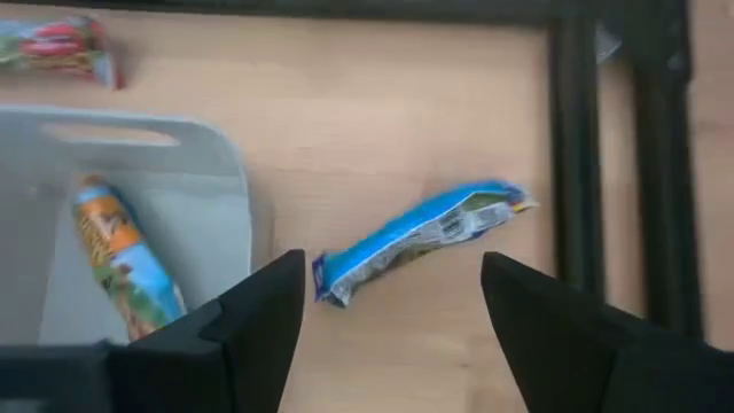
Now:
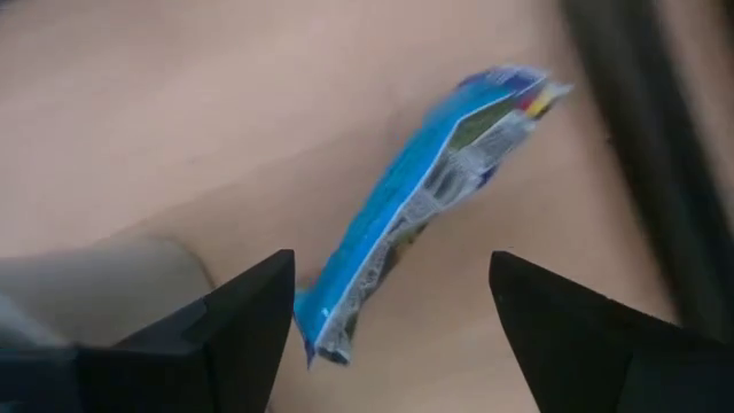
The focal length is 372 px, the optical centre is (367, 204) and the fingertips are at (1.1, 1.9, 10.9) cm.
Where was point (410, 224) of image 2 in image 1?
[421, 240]
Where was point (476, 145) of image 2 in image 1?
[477, 212]
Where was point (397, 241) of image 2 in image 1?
[406, 250]
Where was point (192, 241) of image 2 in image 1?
[278, 196]
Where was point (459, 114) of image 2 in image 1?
[475, 189]
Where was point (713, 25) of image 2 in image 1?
[629, 211]
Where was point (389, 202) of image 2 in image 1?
[415, 218]
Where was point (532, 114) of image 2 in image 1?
[515, 209]
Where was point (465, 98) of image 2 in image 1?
[480, 184]
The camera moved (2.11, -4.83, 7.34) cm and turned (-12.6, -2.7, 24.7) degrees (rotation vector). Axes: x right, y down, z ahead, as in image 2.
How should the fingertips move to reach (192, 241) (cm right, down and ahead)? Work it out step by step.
Same point in image 1: (278, 196)
Lens distortion: small
With the camera's turn undone = (278, 196) rotated by (12.6, 2.7, -24.7) degrees = (282, 151)
Shift in x = 282 - 192 = 90 px
Pixels from centre = 282 - 367 = -85 px
Depth = (focal length * move right - pixels from centre * move ahead) / shift = (372 * 2.11 - (-85) * 7.34) / 90 = (784.92 - (-623.9)) / 90 = 1408.82 / 90 = 15.7 cm
Right of the camera = (x - centre x) * depth / focal length = (192 - 367) * 15.7 / 372 = -7.4 cm
Down from the camera = (y - centre y) * depth / focal length = (241 - 204) * 15.7 / 372 = 1.6 cm
From the fingertips = (right, down, depth) - fingertips = (-7.4, 1.6, 15.7) - (1.1, 1.9, 10.9) = (-8.5, -0.3, 4.8) cm
Between the fingers? no
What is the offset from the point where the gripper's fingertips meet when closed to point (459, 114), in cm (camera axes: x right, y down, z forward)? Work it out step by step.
Same point in image 1: (475, 189)
Lens distortion: small
With the camera's turn undone = (475, 189) rotated by (12.6, 2.7, -24.7) degrees = (464, 55)
Shift in y = 55 - 114 = -59 px
Pixels from centre = 55 - 204 = -149 px
Depth = (focal length * move down - pixels from centre * move ahead) / shift = (372 * (-4.83) - (-149) * 7.34) / (-59) = (-1796.76 - (-1093.66)) / (-59) = -703.1 / (-59) = 11.9 cm
Right of the camera = (x - centre x) * depth / focal length = (459 - 367) * 11.9 / 372 = 2.9 cm
Down from the camera = (y - centre y) * depth / focal length = (114 - 204) * 11.9 / 372 = -2.9 cm
From the fingertips = (right, down, depth) - fingertips = (2.9, -2.9, 11.9) - (1.1, 1.9, 10.9) = (1.8, -4.8, 1.0) cm
Between the fingers? no
